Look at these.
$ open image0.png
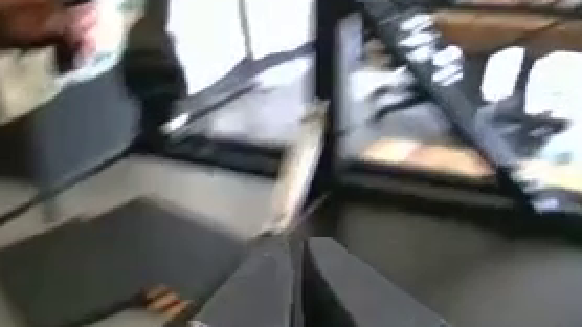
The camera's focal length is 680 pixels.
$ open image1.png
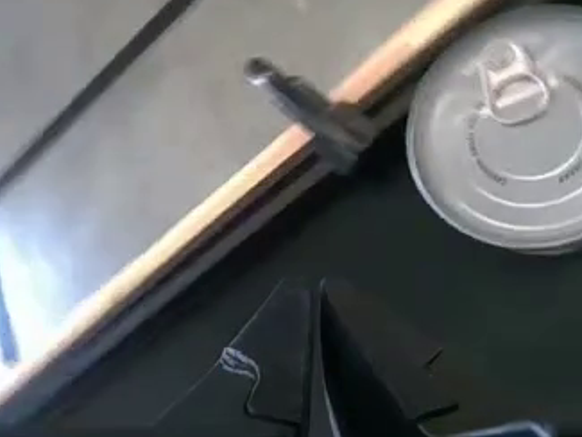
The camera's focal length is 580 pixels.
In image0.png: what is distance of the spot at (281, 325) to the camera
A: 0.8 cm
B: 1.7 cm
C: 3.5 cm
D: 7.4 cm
D

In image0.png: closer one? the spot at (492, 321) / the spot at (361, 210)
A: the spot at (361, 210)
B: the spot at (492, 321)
B

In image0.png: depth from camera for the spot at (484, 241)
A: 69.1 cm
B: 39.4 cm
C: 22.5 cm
A

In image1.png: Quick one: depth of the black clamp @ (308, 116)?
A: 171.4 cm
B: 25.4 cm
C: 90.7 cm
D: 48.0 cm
B

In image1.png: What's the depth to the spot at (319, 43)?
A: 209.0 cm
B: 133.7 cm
B

